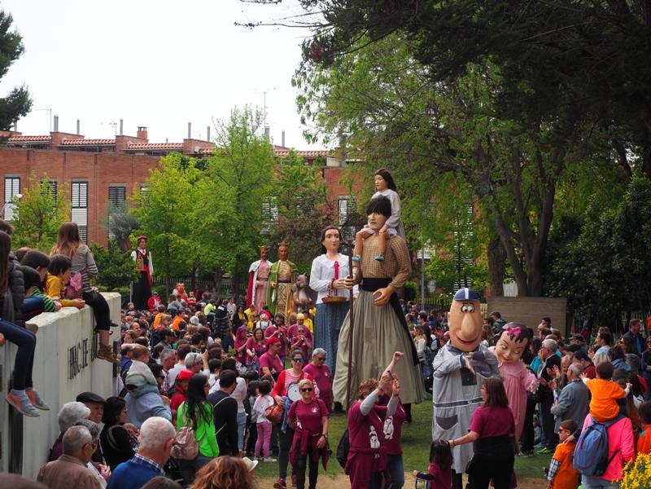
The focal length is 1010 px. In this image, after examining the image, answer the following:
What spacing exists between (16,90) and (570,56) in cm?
2852

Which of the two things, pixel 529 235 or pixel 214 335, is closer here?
pixel 214 335

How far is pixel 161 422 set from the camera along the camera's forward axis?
6.81 m

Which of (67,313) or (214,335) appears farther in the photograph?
(214,335)

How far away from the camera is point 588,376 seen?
43.7 feet

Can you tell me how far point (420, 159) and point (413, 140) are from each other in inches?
38.4

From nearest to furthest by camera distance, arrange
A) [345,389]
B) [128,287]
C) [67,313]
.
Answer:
1. [67,313]
2. [345,389]
3. [128,287]

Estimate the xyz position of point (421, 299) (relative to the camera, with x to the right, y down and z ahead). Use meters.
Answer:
(4.76, 2.71, 50.12)

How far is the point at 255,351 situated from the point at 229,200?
111 ft

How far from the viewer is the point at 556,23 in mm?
12961

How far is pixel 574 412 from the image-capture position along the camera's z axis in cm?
1279

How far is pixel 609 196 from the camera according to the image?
3412cm

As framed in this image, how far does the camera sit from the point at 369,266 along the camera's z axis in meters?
15.1

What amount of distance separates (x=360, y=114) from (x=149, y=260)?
26.3 feet

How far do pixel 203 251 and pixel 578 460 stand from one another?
1709 inches

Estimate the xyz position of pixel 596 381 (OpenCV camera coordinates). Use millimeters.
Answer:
(2825, 1432, 10594)

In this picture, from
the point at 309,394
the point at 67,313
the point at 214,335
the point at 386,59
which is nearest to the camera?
the point at 67,313

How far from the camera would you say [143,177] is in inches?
2527

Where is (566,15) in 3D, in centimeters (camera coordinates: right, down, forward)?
(310, -295, 1305)

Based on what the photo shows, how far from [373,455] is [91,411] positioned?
3.24m

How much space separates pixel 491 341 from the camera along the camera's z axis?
18.4m

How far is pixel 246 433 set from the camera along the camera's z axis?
14.0 metres

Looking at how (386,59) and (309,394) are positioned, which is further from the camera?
(386,59)
